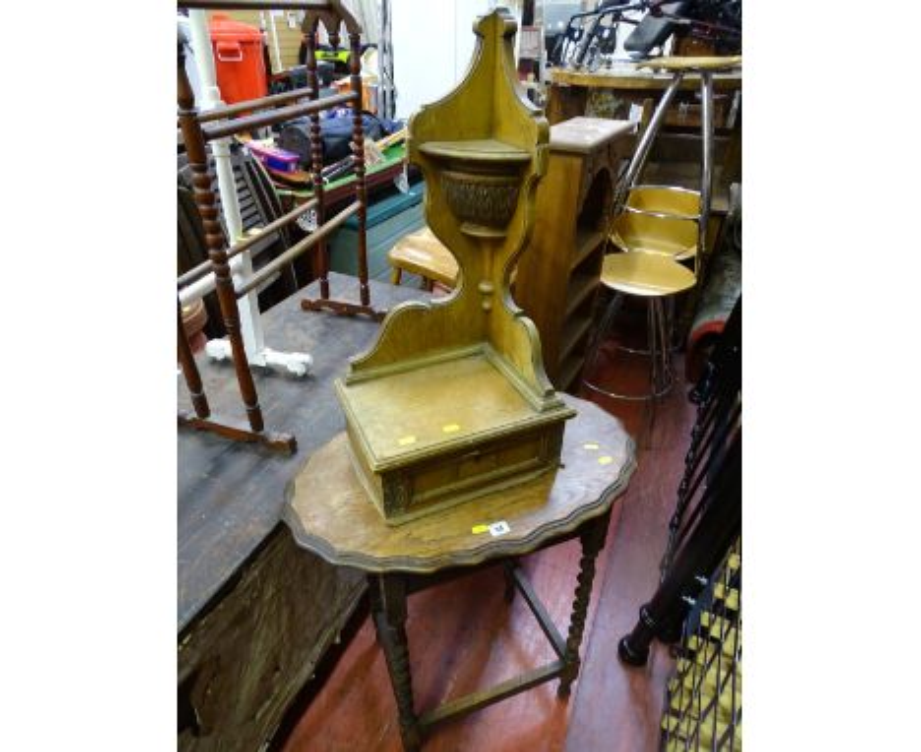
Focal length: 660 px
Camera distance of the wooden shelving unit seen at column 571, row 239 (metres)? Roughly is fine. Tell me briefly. About 2.0 m from the camera.
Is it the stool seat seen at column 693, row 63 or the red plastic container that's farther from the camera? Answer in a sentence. I think the red plastic container.
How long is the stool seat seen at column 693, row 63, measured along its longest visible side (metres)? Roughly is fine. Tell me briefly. Best guess, 0.4 m.
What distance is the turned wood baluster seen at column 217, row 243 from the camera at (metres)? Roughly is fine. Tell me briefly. Approximately 1.4 m.
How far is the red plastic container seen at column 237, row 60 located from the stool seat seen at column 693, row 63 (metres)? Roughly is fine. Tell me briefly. Straight line: 2.3 m.
